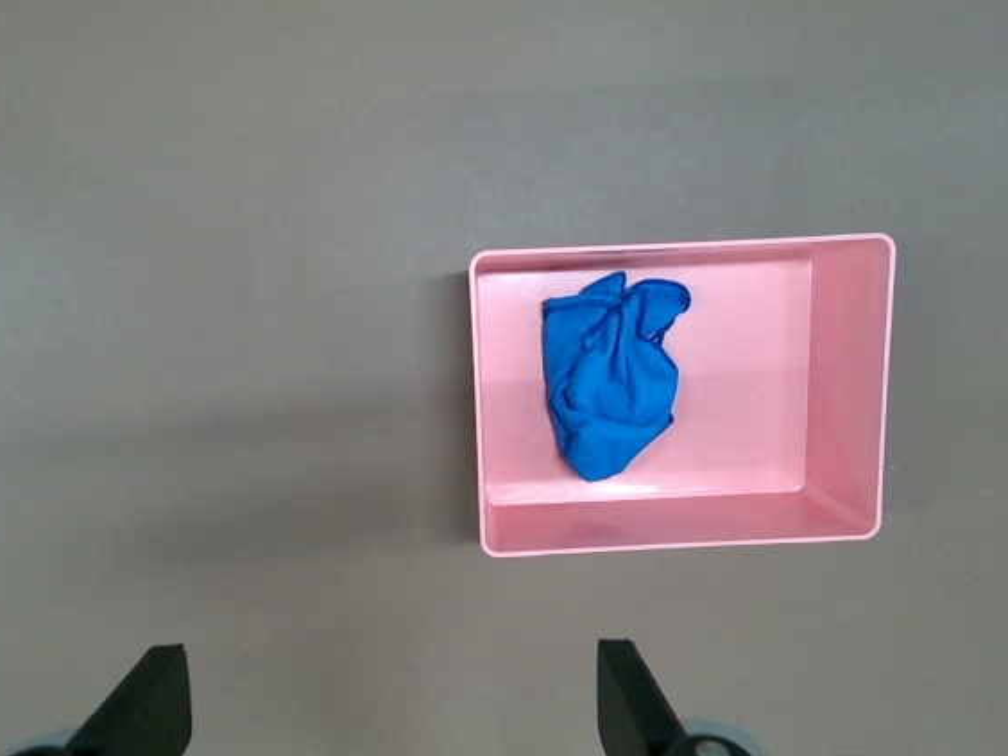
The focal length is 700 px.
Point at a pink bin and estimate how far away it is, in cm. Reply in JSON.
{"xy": [770, 454], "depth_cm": 64.3}
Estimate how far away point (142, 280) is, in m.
0.62
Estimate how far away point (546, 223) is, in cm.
61.1
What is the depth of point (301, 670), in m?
0.69
